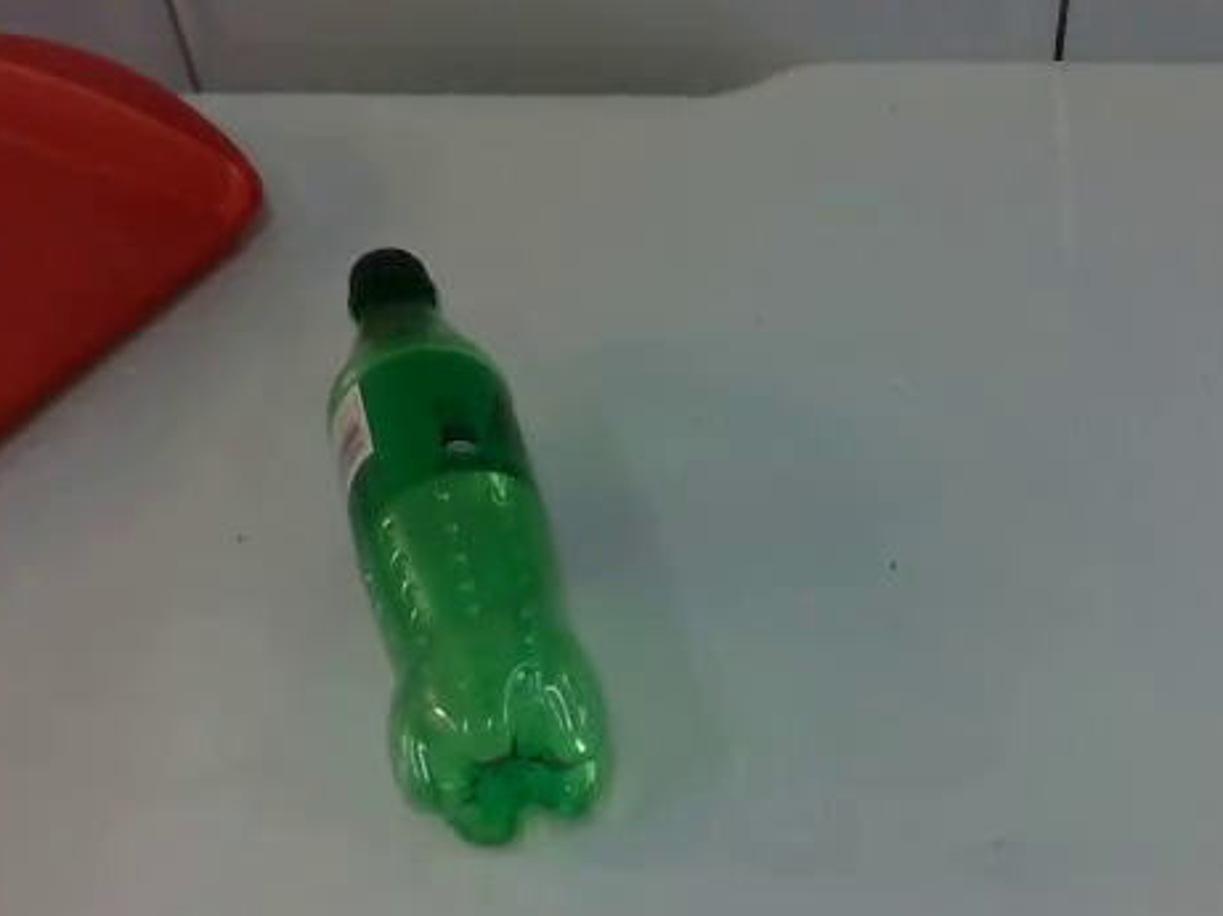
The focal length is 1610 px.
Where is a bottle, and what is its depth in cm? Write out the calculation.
Position in the image: (497, 723)
Opposite edges: (359, 561), (547, 526)
Size in pixels = sqrt((547 - 359)^2 + (561 - 526)^2) = 191 px
Actual size: about 5.6 cm
Distance from the camera = focal length * actual size / size in pixels = 1610 * 5.6 / 191 = 47.2 cm
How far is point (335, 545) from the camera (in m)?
0.544
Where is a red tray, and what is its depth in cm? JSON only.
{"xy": [78, 189], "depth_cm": 67.1}
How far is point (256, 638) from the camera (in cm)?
51.8
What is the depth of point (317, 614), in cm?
52.4
